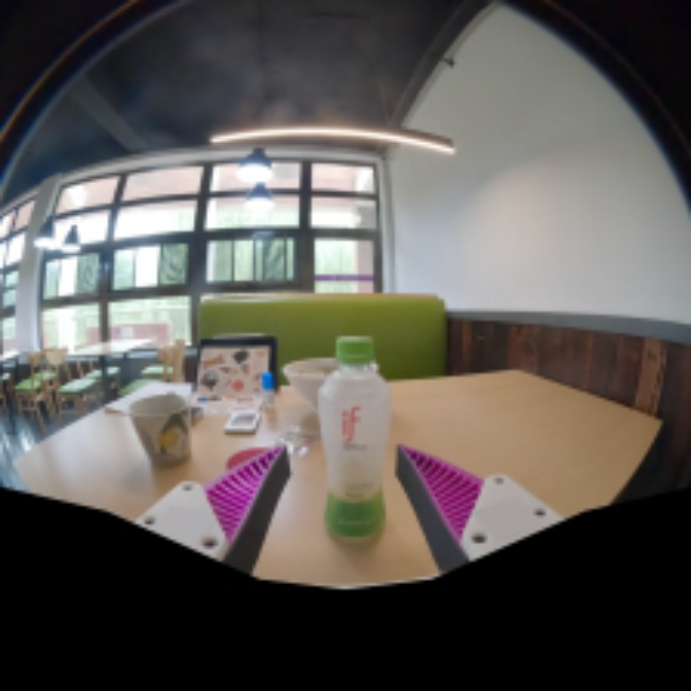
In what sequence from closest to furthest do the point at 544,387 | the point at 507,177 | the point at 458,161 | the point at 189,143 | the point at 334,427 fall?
the point at 334,427, the point at 544,387, the point at 507,177, the point at 458,161, the point at 189,143

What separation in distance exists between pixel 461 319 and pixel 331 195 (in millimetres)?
2697

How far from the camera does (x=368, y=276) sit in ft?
11.055

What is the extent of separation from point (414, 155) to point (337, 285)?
180.5 cm

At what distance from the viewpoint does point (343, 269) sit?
10.788 feet

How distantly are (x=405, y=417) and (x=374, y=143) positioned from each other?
3.551 meters

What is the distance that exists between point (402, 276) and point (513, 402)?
8.007 feet

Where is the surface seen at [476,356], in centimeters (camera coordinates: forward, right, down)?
(115.0, 60.5, 5.5)

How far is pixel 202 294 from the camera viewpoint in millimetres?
2895

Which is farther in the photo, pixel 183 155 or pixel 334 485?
pixel 183 155

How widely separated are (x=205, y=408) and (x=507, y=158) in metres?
1.735

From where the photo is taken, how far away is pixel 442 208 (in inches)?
71.81

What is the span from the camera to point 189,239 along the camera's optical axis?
2.729m

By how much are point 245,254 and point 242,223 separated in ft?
1.360

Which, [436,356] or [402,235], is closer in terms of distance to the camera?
[436,356]

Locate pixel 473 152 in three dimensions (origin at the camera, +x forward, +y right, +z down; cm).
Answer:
(126.9, 83.4, -125.4)

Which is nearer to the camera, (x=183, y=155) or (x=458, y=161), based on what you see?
(x=458, y=161)

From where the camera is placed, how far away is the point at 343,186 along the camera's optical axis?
3.170 metres

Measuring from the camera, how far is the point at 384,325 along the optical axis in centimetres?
135.6

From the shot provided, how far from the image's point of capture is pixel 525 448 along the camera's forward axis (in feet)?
1.089

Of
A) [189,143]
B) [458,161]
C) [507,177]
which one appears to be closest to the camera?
[507,177]

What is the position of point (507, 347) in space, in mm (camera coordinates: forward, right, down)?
(929, 637, 10)

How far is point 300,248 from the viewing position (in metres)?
3.117
